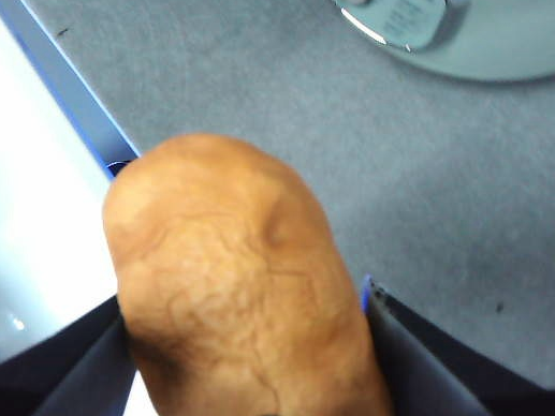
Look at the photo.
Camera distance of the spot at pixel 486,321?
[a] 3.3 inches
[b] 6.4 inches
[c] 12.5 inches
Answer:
[c]
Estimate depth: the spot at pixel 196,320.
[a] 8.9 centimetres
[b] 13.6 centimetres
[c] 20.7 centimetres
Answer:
[a]
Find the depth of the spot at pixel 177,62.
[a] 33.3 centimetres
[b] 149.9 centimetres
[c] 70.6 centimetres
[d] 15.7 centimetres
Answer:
[a]
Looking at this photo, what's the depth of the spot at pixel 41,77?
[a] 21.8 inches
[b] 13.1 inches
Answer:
[b]
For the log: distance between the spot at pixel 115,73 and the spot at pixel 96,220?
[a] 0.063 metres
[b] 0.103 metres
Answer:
[b]
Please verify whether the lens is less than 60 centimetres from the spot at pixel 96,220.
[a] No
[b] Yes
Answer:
[b]
